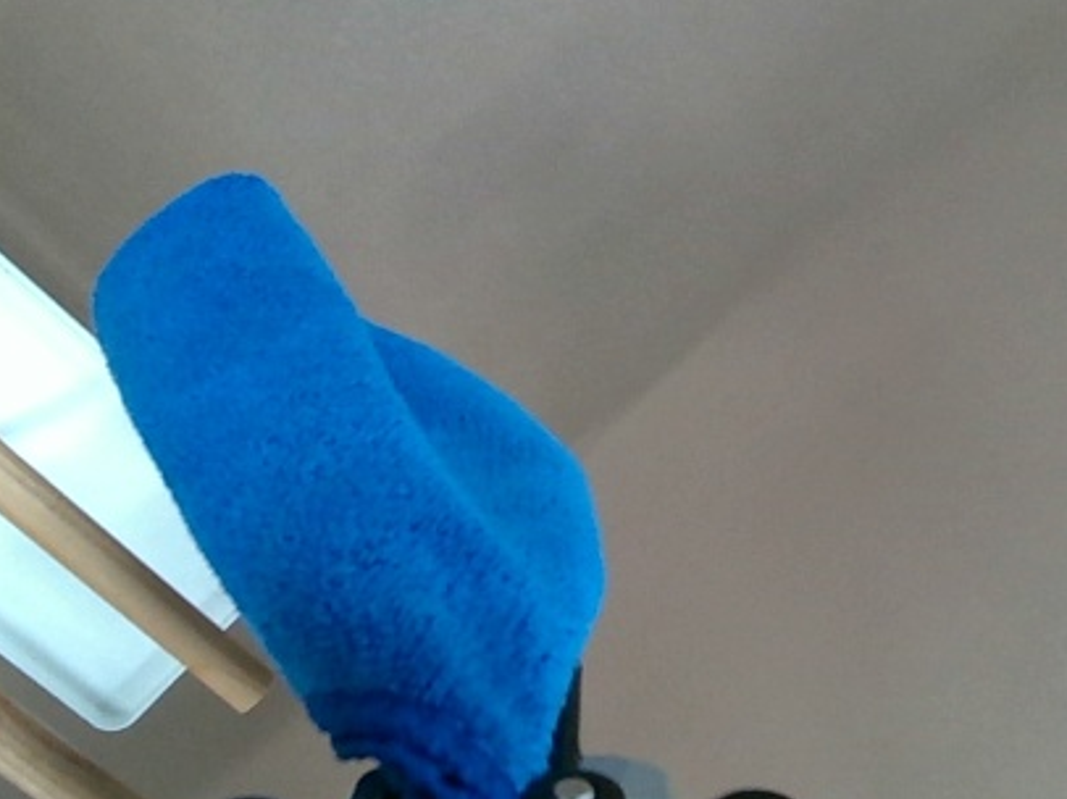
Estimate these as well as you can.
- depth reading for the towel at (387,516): 125 millimetres
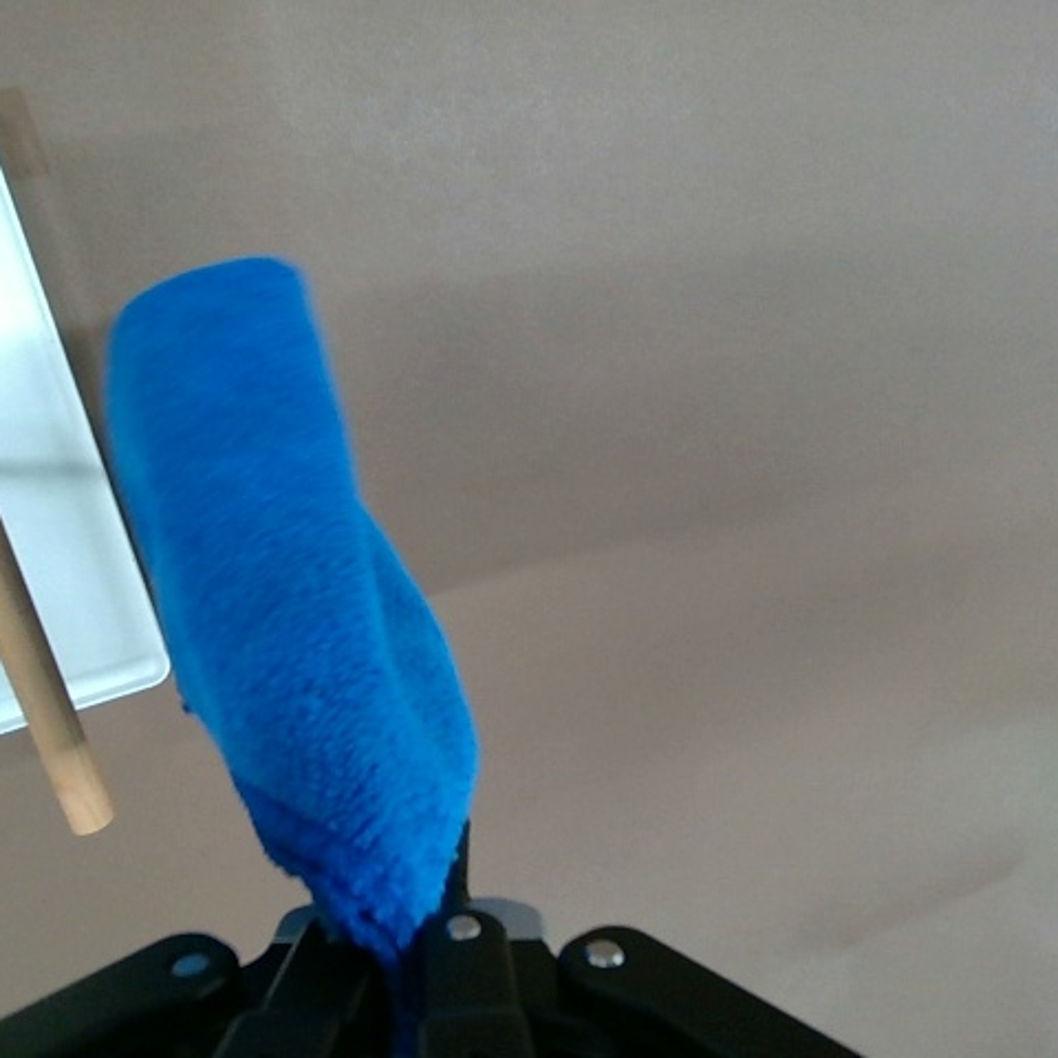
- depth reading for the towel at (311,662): 127 millimetres
